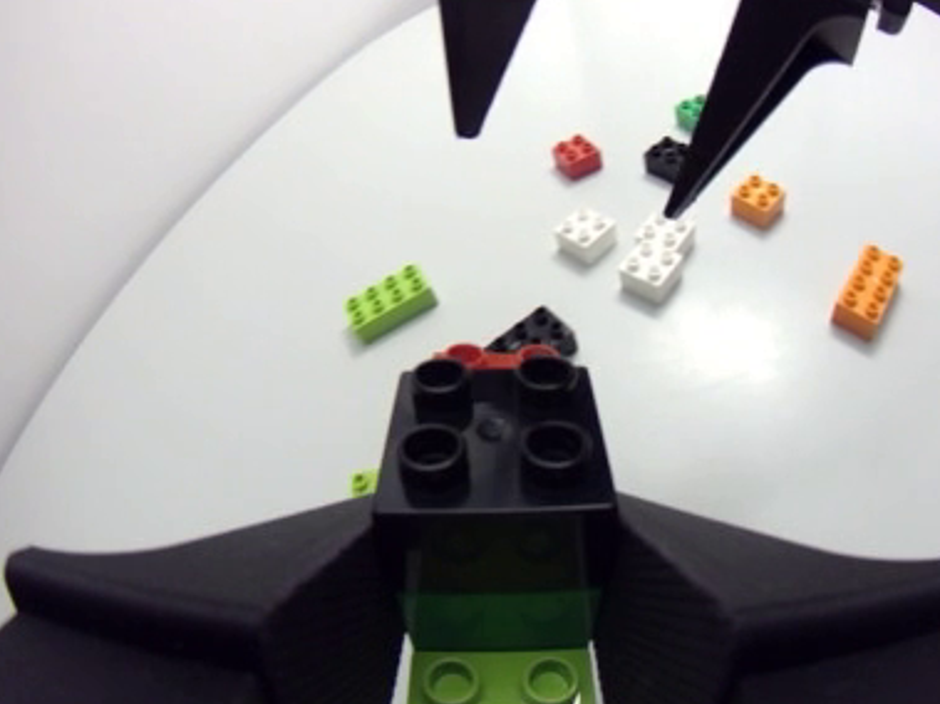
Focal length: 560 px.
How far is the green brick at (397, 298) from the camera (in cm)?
39.9
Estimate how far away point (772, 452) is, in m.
0.278
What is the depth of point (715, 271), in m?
0.360
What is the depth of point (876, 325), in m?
0.284
